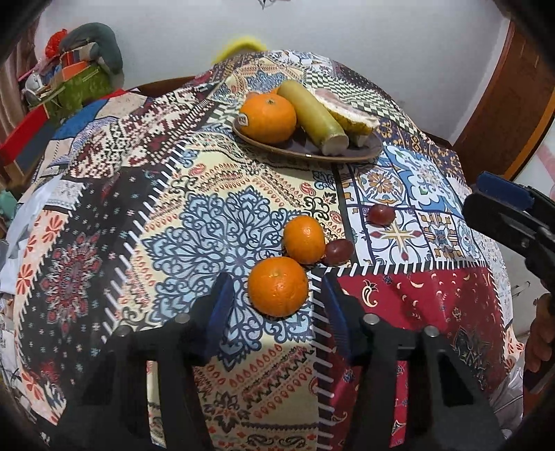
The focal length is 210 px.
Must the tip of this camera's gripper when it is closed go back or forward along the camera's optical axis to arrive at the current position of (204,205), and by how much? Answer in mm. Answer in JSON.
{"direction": "forward", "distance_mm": 33}

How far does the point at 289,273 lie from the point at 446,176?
340mm

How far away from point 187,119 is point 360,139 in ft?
0.725

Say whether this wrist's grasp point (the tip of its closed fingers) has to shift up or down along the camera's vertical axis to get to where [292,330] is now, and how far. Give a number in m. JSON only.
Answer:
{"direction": "down", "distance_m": 0.032}

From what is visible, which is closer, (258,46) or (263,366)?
(263,366)

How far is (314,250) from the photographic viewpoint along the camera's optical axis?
5.45 inches

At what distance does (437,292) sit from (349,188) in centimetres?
13.4

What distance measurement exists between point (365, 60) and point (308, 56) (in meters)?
1.022

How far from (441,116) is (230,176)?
2.231m

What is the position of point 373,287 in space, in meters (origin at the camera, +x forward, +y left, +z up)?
(0.142, -0.070, -0.047)

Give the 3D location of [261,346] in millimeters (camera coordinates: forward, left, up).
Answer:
(111, 10, -73)

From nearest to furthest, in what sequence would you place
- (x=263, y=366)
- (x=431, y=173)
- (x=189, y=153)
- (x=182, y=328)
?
1. (x=182, y=328)
2. (x=263, y=366)
3. (x=189, y=153)
4. (x=431, y=173)

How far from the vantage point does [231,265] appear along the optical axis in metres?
0.141

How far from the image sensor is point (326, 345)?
0.114m

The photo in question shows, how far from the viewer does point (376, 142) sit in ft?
0.805

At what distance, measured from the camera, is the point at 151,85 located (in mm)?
625

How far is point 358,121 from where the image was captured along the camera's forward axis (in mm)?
211

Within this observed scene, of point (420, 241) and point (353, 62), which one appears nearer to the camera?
point (420, 241)

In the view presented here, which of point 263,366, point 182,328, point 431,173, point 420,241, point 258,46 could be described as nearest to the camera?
point 182,328

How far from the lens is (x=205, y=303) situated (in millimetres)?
86

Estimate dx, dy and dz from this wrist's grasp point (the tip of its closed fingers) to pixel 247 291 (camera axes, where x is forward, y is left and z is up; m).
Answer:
(0.003, 0.020, -0.010)

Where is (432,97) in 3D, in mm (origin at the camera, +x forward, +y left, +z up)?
(1240, -1332, 1094)

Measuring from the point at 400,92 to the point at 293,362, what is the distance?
6.180 ft

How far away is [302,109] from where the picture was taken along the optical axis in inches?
8.31

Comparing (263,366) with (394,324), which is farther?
(394,324)

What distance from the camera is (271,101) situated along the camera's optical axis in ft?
0.632

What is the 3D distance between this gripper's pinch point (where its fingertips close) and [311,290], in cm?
2.7
